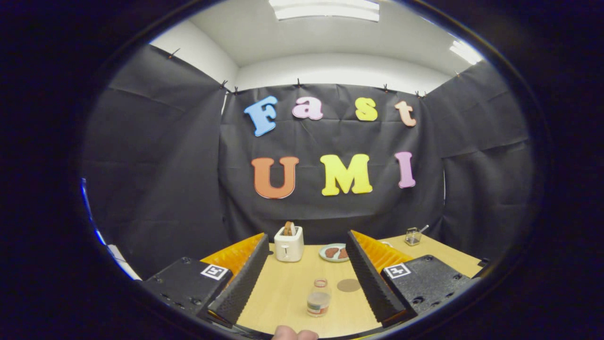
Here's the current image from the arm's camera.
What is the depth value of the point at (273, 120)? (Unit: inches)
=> It's about 43.4 in away.
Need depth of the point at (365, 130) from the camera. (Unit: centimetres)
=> Depth: 107.3 cm.
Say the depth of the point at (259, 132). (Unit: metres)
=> It's 1.088 m away.
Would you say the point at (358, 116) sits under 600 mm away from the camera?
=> No
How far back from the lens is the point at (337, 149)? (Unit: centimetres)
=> Maybe 106.1 cm.
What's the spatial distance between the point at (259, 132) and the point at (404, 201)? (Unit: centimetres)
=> About 124.6 cm, straight-line.
